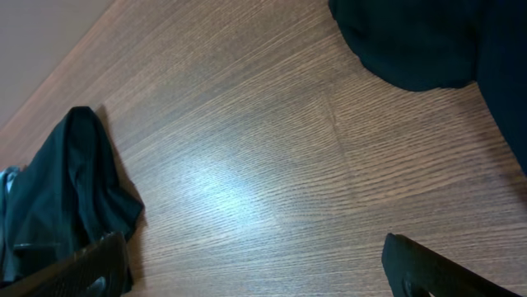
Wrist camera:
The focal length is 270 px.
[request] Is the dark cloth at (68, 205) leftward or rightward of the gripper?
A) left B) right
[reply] A
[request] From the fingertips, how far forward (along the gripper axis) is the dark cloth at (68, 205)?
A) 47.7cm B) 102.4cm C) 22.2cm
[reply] C
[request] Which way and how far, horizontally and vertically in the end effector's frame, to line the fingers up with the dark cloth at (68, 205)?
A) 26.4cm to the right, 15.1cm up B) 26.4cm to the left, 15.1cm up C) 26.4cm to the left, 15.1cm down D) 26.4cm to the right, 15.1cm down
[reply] C
